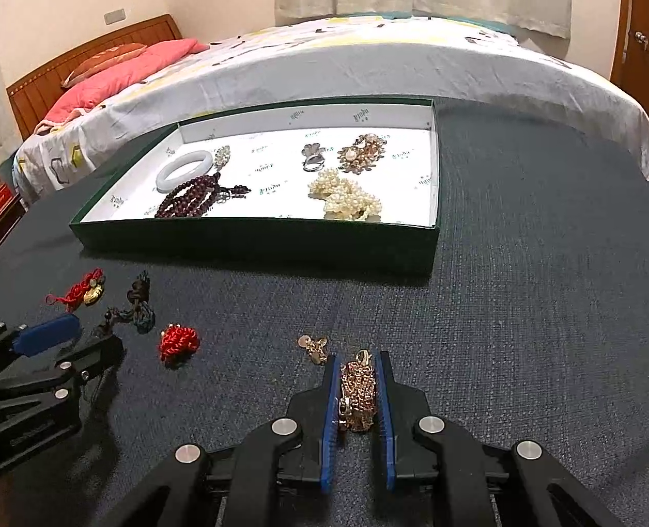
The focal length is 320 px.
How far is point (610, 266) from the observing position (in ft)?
0.502

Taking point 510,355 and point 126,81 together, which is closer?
point 510,355

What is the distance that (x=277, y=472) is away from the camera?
6.0 cm

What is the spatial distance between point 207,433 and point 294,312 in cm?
7.9

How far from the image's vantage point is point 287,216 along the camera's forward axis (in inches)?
8.94

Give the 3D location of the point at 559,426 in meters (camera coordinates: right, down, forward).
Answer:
(0.105, 0.073, 0.099)

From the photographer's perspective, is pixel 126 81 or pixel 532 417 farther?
pixel 126 81

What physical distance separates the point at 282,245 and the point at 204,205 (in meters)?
0.110

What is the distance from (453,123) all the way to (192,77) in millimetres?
519

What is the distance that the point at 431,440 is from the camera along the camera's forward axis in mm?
65

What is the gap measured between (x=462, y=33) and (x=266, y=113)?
0.718 m

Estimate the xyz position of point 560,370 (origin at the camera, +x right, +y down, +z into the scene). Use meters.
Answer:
(0.115, 0.051, 0.117)

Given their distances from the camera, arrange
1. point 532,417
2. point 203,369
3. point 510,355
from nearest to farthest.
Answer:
point 532,417 < point 510,355 < point 203,369

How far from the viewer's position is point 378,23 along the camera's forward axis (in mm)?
995

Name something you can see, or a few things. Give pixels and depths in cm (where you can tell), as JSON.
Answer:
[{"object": "gold chain", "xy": [357, 395]}, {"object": "dark table", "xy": [561, 328], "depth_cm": 13.3}]

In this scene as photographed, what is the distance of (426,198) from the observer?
21.8 centimetres

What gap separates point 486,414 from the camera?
0.371 feet

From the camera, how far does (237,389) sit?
0.468ft
